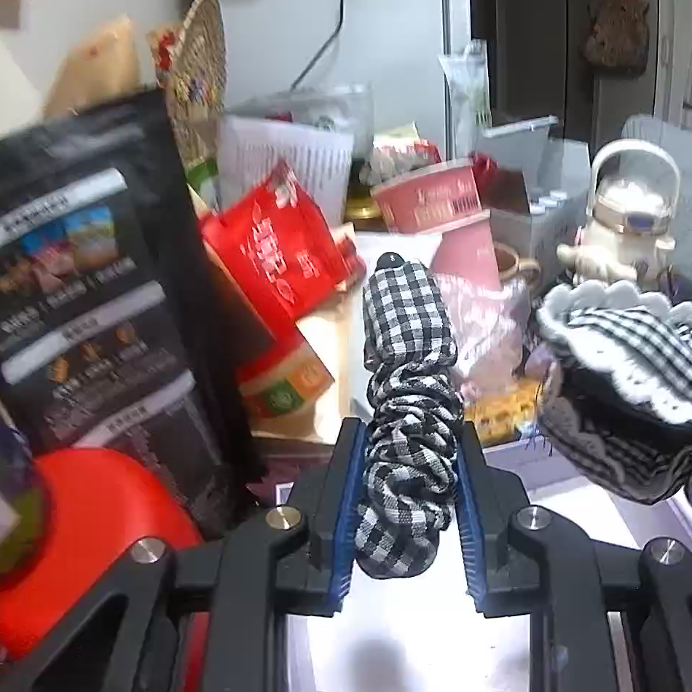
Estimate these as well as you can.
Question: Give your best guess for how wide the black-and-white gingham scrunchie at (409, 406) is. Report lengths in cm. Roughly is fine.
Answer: 2 centimeters

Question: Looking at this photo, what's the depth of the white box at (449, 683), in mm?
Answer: 180 millimeters

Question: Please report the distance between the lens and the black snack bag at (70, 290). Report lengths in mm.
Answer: 152 millimeters

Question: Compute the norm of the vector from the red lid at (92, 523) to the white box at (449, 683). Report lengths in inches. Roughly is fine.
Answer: 8 inches

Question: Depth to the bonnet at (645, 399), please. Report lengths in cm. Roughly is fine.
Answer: 10 centimeters

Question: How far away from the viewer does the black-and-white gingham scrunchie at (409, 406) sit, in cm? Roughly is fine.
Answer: 10 centimeters

